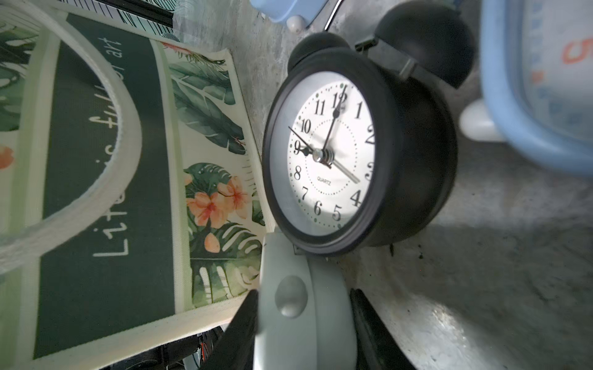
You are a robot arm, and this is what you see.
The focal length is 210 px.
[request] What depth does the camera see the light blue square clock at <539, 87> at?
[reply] 2.1 in
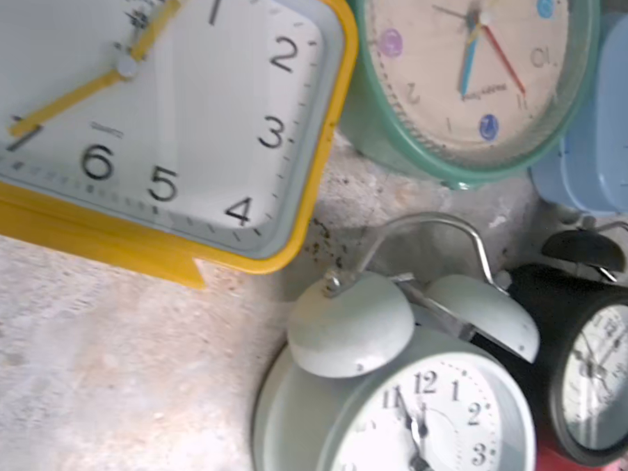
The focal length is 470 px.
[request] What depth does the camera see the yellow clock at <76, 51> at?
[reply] 5.6 in
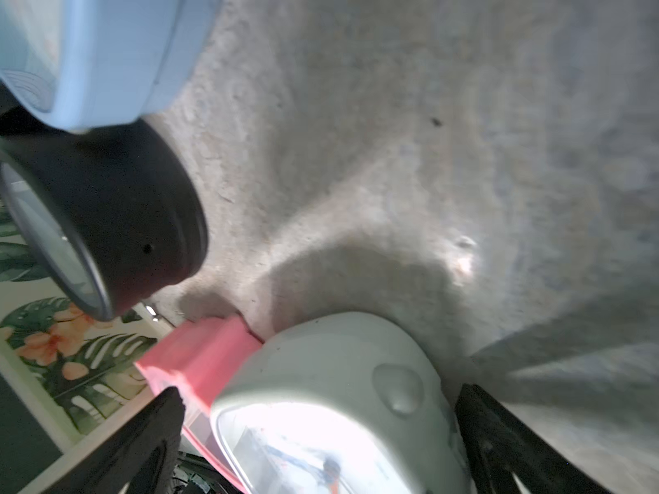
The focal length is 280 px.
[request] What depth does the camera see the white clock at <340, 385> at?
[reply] 3.0 in
